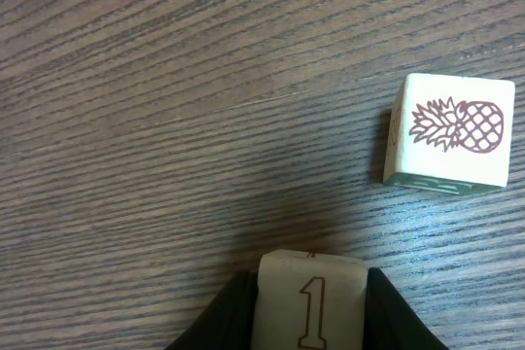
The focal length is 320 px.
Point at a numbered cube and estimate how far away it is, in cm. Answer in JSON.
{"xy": [310, 304], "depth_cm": 8.1}
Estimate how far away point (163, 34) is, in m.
0.14
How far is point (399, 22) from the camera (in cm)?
12.7
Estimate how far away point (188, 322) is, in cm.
6.6
